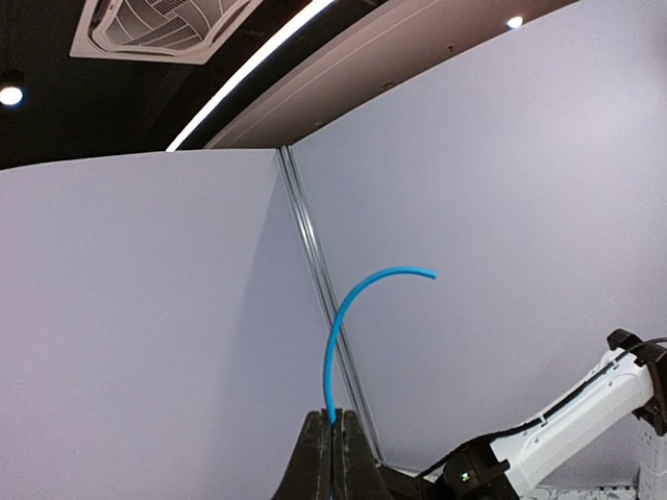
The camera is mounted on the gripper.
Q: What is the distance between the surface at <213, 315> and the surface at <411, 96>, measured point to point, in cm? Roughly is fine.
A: Close to 62 centimeters.
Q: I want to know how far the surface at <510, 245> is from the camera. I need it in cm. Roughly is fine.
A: Roughly 61 centimeters.
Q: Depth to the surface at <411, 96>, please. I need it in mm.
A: It's 682 millimeters away.
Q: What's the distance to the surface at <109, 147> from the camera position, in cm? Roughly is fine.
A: Roughly 309 centimeters from the viewpoint.
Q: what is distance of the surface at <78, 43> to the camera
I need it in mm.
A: Roughly 1351 millimeters from the viewpoint.
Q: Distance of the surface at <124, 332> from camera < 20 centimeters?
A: no
